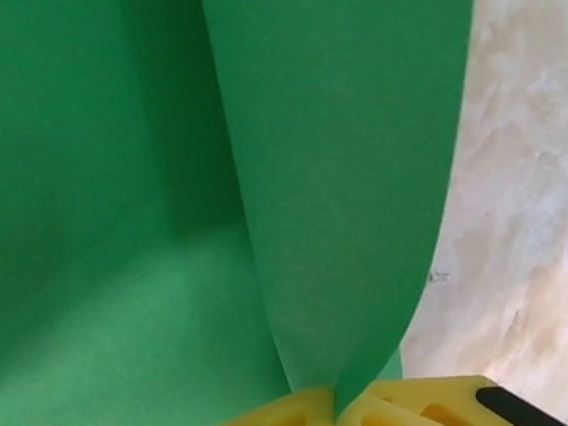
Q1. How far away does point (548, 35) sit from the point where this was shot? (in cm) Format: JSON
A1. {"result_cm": 18.8}

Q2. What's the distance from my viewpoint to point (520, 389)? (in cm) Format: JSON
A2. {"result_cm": 26.4}

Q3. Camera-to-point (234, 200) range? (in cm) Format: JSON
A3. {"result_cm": 12.0}

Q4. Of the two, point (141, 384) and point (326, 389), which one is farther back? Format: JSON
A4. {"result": "point (141, 384)"}

